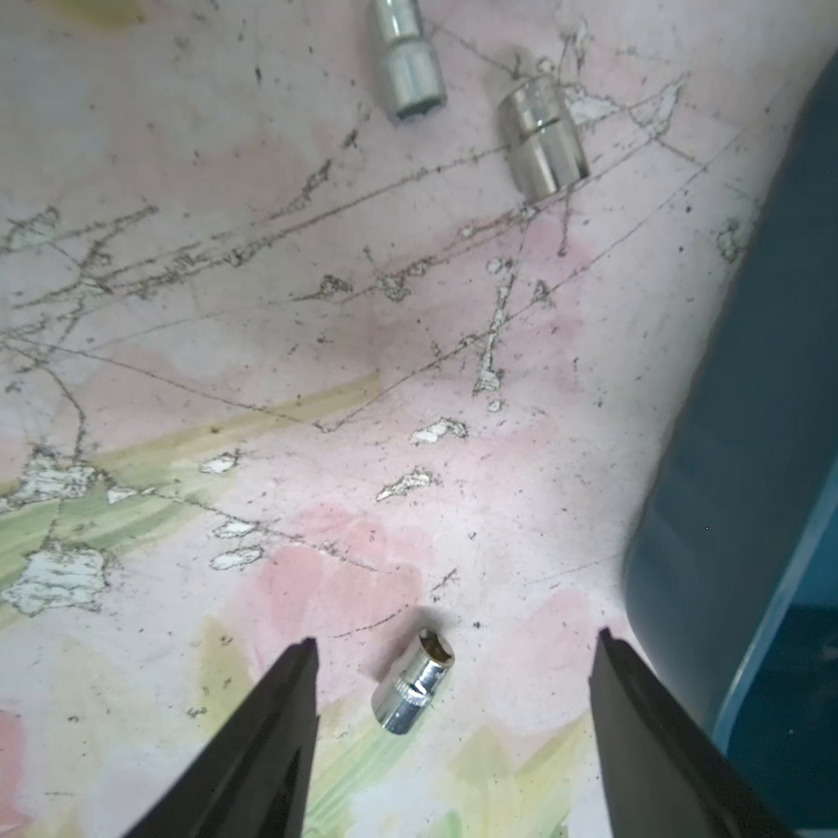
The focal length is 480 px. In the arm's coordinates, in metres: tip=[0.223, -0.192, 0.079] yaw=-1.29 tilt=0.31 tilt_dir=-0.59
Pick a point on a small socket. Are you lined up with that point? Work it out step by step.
Small socket: at (413, 691)
Where the gripper would land: (408, 506)
Error right in the image ≈ -0.001 m
Error up in the image ≈ -0.059 m
Image right, in the arm's axes = (cos(yaw), sin(yaw)) = (cos(-1.29), sin(-1.29)) = (0.277, -0.961)
Image up, in the arm's axes = (-sin(yaw), cos(yaw)) = (0.961, 0.277)
Move = error right × image right + error up × image up = -0.001 × (0.277, -0.961) + (-0.059) × (0.961, 0.277) = (-0.057, -0.015) m
New position = tip + move = (0.223, -0.192) + (-0.057, -0.015) = (0.166, -0.207) m
Distance to move = √((-0.057)² + (-0.015)²) = 0.059 m
Lined up (within 0.02 m)? 0.059 ≥ 0.02, so no
